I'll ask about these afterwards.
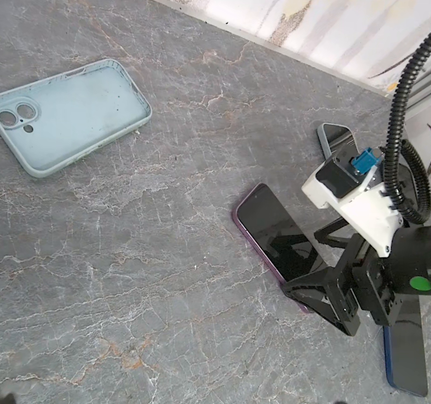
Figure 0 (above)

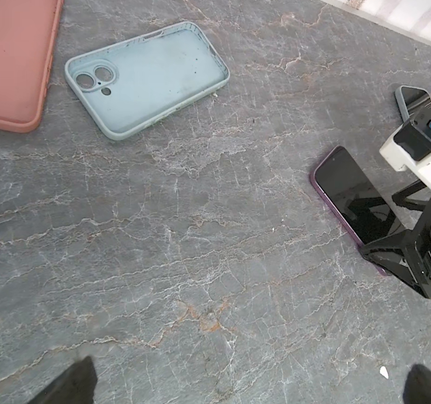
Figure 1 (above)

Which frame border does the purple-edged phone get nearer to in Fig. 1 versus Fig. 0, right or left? Right
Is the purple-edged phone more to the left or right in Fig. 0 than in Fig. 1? Left
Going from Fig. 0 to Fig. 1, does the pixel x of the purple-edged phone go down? No
